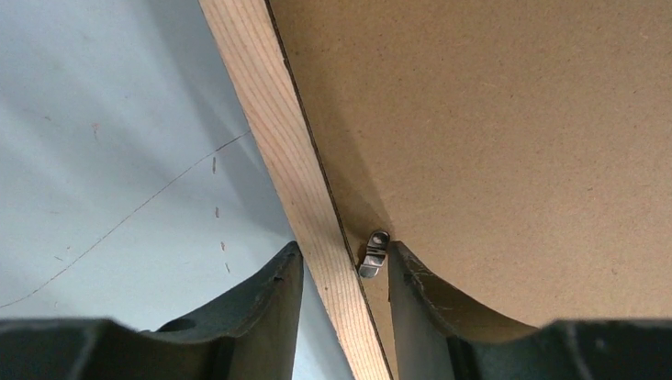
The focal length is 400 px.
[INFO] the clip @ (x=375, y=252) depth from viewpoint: 156 mm
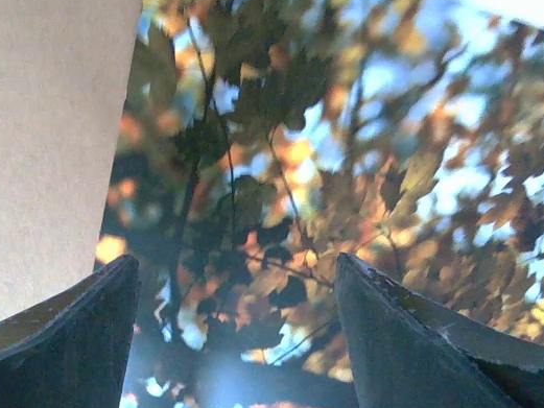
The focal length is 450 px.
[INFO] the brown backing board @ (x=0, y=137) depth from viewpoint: 156 mm
